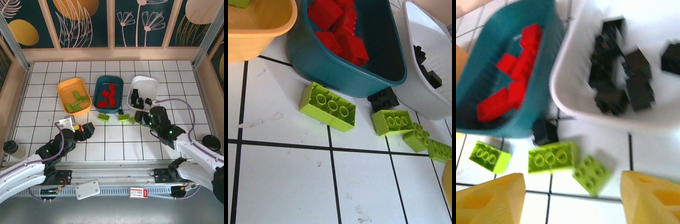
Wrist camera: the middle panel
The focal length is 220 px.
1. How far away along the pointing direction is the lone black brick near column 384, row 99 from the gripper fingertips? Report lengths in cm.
20.5 cm.
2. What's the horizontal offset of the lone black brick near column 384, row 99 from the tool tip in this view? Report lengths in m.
It's 0.074 m to the right.
